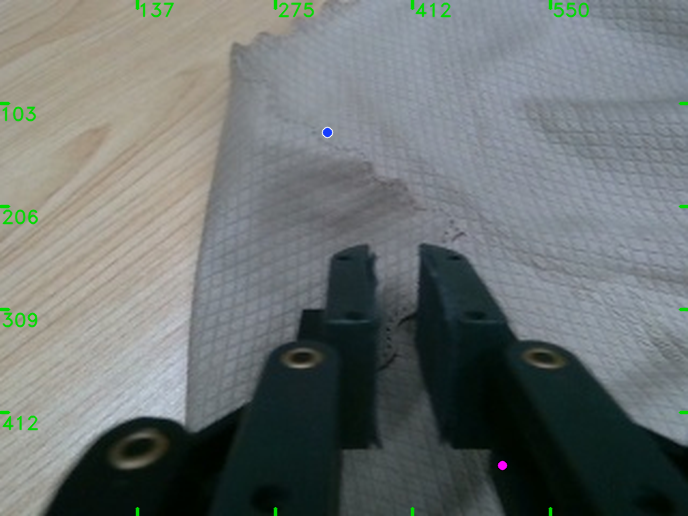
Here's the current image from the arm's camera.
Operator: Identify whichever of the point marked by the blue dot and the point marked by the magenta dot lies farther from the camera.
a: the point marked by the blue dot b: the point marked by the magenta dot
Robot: a
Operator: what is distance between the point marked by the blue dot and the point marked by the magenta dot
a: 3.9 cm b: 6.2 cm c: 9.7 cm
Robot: c
